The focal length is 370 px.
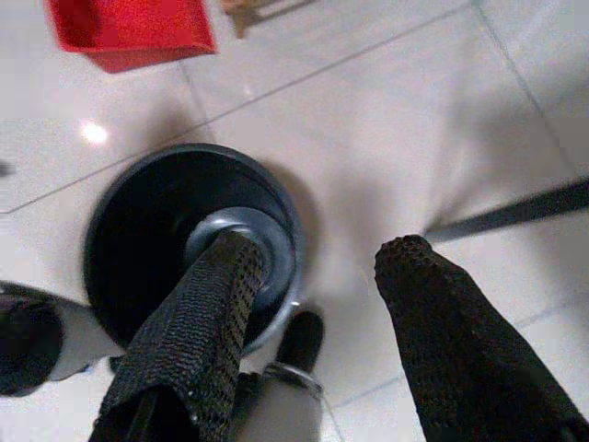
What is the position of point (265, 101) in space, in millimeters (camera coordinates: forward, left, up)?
(686, 50, 211)

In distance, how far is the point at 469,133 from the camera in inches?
25.94

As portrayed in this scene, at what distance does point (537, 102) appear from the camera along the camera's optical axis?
0.658 metres

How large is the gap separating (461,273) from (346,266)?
58.7 centimetres

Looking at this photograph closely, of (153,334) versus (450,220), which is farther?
(450,220)

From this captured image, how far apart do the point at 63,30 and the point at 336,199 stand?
55.1 cm

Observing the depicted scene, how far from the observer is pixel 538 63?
0.663 metres

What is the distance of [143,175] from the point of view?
45.7cm

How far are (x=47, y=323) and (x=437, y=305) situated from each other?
381 millimetres

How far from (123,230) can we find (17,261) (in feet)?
1.240

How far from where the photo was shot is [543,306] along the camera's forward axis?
0.634 meters

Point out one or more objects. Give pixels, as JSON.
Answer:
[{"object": "bin", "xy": [155, 222]}]

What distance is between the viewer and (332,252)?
2.164ft

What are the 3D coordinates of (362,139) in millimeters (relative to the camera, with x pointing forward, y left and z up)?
(671, -125, 139)

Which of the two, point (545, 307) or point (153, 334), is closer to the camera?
point (153, 334)

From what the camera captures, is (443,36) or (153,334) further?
(443,36)

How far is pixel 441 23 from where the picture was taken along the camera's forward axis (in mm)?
677

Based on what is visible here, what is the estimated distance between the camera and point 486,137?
2.156ft
